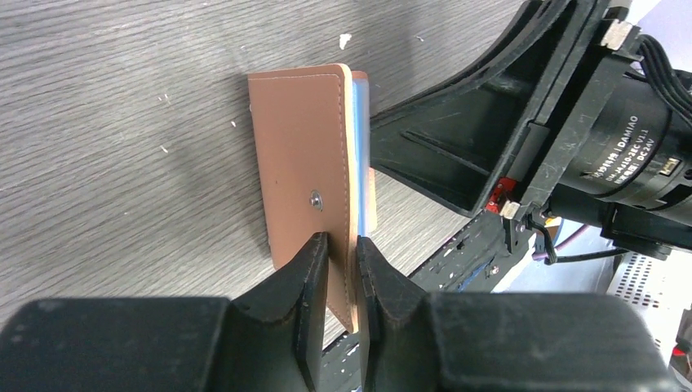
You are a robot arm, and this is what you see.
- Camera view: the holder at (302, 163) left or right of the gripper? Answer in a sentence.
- To line up with the holder at (302, 163), the gripper must shift left.
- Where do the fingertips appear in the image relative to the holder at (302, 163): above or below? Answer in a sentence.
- In the image, the fingertips are below the holder at (302, 163).
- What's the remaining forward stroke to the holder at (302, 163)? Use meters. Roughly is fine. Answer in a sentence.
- The approach-axis offset between the TCP and the holder at (302, 163) is 0.02 m.
